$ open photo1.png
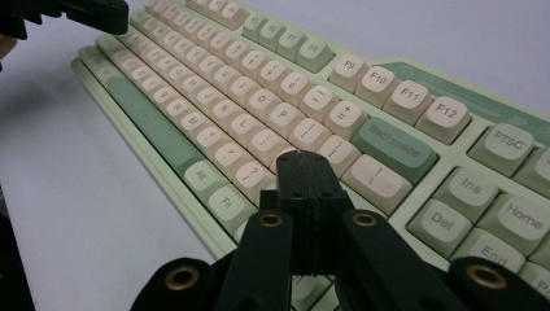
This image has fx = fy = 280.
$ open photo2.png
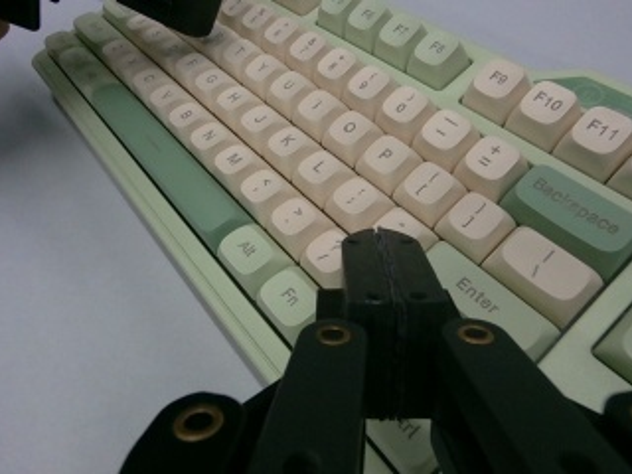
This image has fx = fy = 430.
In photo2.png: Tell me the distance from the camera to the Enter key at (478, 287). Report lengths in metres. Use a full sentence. Measured from the camera, the Enter key at (478, 287) is 0.118m away.
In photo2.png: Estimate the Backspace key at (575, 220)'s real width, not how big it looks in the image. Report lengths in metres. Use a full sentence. The physical width of the Backspace key at (575, 220) comes out to 0.018m.
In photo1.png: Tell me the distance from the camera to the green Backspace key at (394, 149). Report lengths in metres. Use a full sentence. The green Backspace key at (394, 149) has a depth from the camera of 0.130m.
